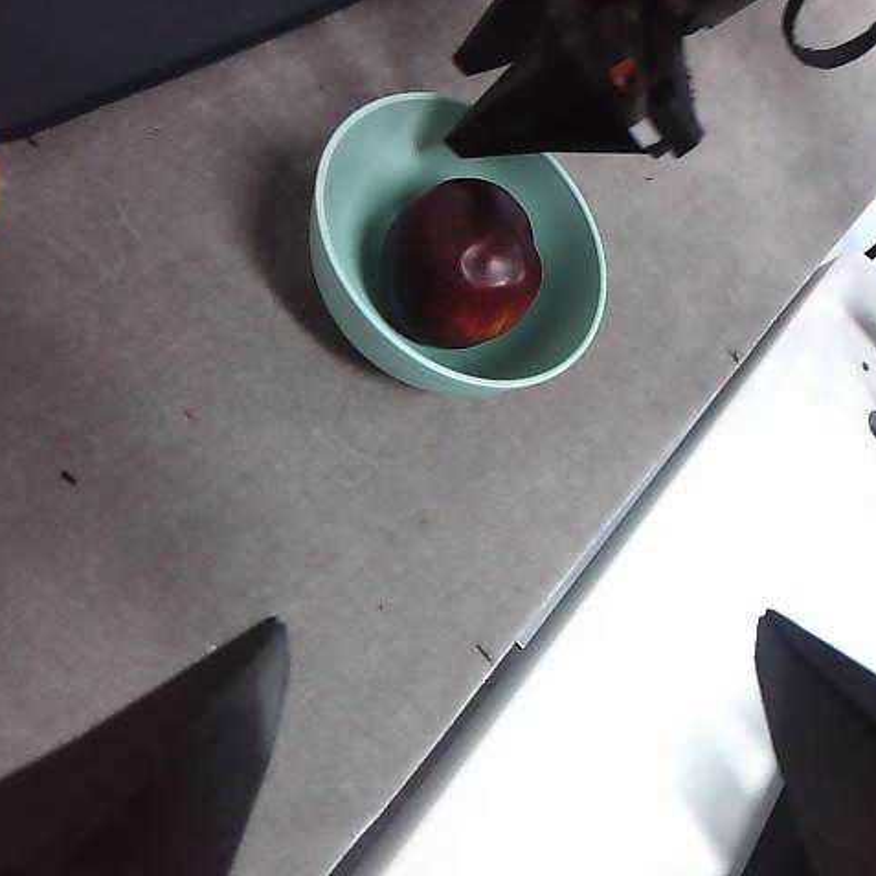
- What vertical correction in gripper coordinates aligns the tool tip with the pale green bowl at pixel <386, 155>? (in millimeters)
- up: 59 mm
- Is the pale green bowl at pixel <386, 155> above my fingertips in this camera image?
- yes
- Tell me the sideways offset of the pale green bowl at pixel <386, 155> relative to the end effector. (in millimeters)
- left: 56 mm
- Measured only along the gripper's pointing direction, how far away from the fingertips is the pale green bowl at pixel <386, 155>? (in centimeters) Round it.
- 25 cm
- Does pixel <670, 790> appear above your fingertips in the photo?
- no
